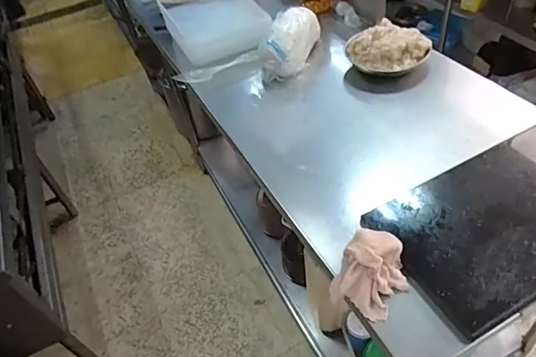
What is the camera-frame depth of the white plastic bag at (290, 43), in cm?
130.2
